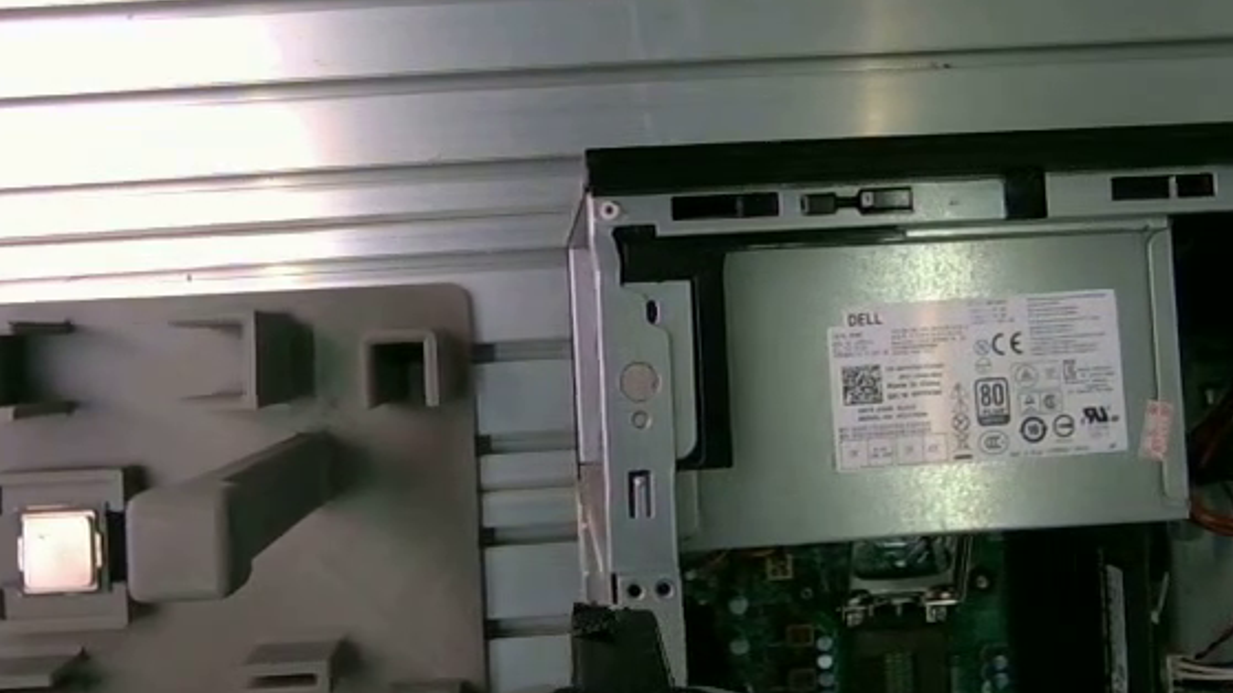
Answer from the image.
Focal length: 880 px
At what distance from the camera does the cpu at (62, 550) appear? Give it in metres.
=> Maybe 0.354 metres.
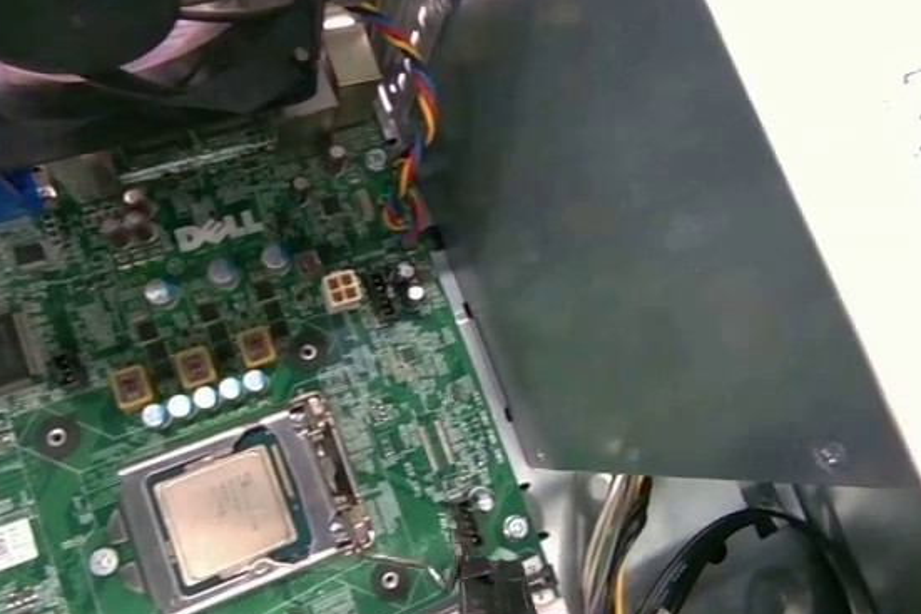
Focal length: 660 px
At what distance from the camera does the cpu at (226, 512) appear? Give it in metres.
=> Maybe 0.189 metres.
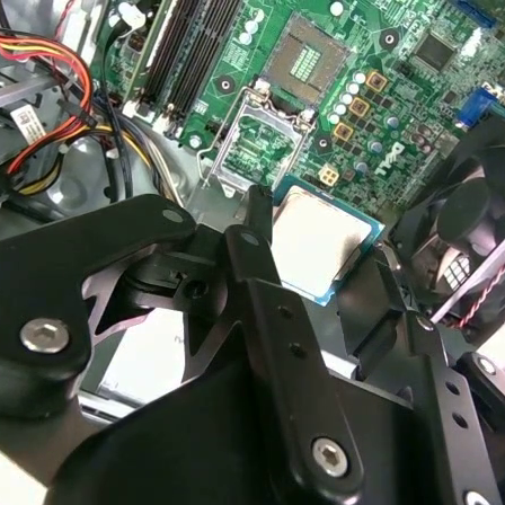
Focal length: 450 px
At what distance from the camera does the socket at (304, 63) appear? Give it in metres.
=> Maybe 0.279 metres.
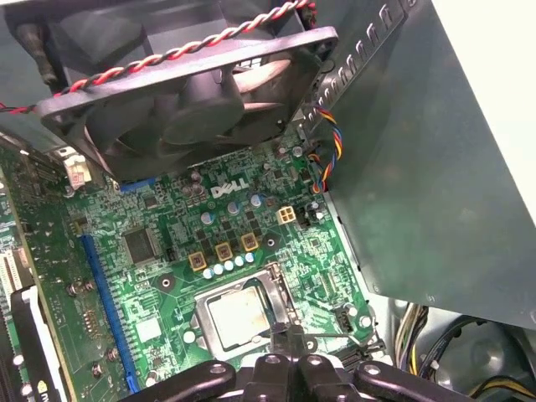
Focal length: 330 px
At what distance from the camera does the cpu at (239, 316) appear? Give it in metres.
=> Maybe 0.217 metres.
